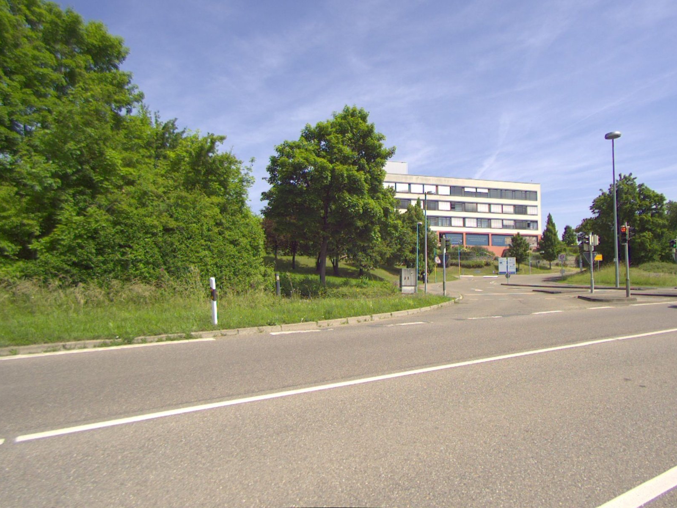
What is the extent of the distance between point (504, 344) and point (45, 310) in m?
8.93

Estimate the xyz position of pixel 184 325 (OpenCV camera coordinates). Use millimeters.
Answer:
(-3115, 1386, 8416)

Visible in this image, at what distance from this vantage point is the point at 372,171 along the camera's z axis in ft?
70.3

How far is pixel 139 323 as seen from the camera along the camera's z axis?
8.09m

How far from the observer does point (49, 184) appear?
1333cm

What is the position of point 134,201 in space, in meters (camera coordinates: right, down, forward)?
(-7.31, -1.80, 14.90)

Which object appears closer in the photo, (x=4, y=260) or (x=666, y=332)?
(x=666, y=332)

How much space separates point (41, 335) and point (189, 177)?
36.7 ft

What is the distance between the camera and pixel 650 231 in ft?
196

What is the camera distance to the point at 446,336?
26.4 feet

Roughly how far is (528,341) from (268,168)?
58.4ft

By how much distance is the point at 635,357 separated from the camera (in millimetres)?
6480

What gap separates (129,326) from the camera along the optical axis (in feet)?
25.8

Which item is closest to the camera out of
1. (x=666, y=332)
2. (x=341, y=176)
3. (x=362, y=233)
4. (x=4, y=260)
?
(x=666, y=332)

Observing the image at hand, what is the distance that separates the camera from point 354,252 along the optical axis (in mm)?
40096

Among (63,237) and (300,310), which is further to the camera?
(63,237)

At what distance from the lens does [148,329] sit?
7925 mm

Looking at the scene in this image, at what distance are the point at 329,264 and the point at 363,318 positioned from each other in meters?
42.7

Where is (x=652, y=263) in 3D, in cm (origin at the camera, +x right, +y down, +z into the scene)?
(3845, 110, 5127)

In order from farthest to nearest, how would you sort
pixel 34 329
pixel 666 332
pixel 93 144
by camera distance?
pixel 93 144 > pixel 666 332 > pixel 34 329

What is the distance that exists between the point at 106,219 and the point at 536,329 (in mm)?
13465

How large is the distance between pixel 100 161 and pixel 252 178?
564cm

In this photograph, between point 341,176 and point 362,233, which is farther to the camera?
point 362,233
